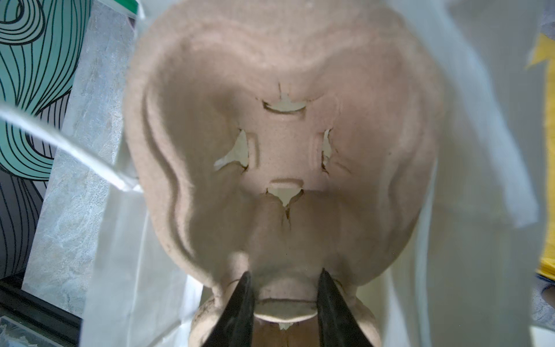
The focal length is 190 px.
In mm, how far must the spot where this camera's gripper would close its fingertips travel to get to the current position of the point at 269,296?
9

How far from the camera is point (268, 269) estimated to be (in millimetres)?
93

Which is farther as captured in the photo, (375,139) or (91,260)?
(91,260)

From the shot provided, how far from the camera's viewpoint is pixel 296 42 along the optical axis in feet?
0.18

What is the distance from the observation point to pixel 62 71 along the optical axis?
38.2cm

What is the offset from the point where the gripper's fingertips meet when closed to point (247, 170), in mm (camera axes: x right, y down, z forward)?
(-20, -51, 11)

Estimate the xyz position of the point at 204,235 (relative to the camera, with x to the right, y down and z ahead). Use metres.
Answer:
(-0.036, 0.028, 0.091)

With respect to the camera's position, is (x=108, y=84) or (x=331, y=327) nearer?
(x=331, y=327)

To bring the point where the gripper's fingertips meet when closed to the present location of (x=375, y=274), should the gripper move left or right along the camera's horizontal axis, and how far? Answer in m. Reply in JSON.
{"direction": "right", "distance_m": 0.041}

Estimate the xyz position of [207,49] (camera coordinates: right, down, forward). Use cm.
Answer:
(-2.3, -3.4, 5.9)

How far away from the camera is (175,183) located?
0.07 metres

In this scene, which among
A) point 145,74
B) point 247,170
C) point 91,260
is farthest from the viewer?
point 91,260

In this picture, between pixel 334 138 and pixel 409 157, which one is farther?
pixel 334 138

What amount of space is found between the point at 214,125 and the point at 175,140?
0.02 metres

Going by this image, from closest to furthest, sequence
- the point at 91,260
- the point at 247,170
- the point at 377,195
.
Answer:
the point at 377,195, the point at 247,170, the point at 91,260

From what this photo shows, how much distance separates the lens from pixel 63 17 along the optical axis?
376mm

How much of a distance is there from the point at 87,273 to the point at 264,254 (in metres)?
0.46

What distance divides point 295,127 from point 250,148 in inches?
0.99

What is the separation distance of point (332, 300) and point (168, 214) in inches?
2.80

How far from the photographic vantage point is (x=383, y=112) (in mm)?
69

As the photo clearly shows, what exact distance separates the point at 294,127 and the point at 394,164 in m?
0.04

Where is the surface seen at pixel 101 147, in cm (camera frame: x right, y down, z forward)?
(-34.0, -4.2, 36.5)

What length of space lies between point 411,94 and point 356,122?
0.82 inches

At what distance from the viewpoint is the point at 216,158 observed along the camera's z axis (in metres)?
0.09

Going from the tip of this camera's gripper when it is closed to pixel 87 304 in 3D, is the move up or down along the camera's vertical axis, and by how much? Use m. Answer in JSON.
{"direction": "down", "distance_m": 0.176}

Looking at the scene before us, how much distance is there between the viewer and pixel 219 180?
0.09m

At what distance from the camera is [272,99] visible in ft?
0.26
